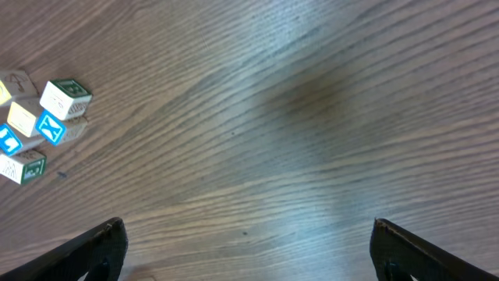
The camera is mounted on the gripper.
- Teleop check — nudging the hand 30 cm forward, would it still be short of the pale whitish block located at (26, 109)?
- Nope
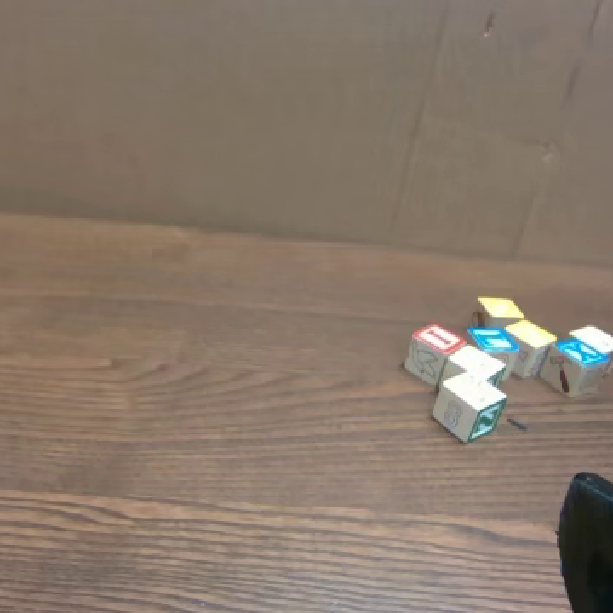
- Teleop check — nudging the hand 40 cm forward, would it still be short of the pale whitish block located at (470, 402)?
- Nope
